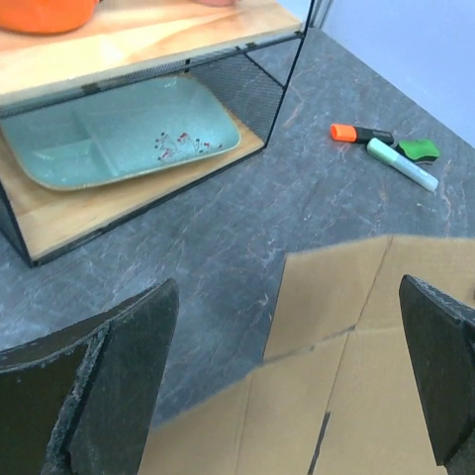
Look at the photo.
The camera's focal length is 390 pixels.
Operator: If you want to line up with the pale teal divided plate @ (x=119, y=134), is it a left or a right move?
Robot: Looks like left.
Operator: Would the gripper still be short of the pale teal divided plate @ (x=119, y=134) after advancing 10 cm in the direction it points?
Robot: Yes
